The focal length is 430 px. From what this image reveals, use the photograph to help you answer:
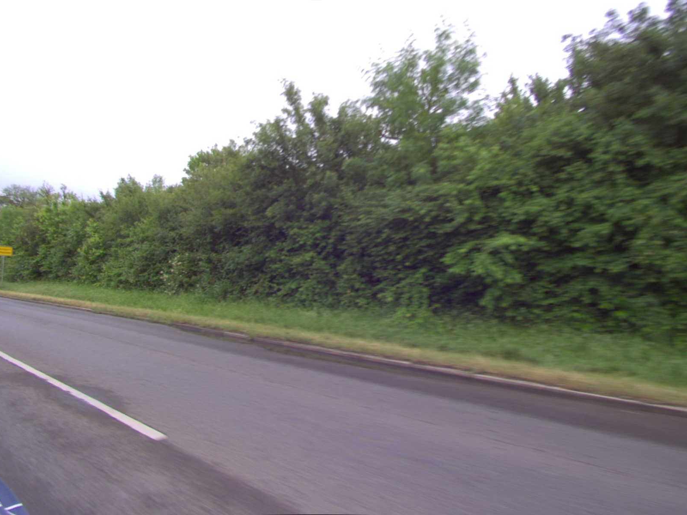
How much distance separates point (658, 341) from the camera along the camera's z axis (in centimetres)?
841

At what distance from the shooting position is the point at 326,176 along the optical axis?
13620 millimetres

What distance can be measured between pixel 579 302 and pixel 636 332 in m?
1.59

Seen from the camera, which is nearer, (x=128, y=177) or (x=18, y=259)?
(x=128, y=177)

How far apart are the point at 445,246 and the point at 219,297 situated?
1047cm

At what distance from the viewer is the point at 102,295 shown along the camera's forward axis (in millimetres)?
21134

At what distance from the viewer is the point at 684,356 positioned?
7799 millimetres

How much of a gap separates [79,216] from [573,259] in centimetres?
3017

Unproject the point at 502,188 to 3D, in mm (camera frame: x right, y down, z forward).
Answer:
(3842, -1642, 10668)

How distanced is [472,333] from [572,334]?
212 centimetres

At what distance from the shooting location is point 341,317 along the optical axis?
41.1 ft

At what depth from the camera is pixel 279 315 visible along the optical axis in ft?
42.8

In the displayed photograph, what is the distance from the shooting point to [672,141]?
347 inches

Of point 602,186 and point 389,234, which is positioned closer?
point 602,186

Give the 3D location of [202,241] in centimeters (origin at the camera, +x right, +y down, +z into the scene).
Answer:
(-672, -73, 2000)

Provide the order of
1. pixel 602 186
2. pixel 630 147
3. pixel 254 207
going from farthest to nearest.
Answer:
pixel 254 207 > pixel 602 186 > pixel 630 147

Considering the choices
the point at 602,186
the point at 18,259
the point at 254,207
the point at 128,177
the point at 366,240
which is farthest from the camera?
the point at 18,259

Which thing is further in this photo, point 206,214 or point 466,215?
point 206,214

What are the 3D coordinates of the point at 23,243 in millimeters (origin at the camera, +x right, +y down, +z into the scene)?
(-23655, -1023, 30356)

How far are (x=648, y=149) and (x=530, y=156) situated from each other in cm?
254

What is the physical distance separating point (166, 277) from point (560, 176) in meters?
15.9

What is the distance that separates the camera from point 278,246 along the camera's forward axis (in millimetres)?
15274

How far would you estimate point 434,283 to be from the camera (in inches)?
454
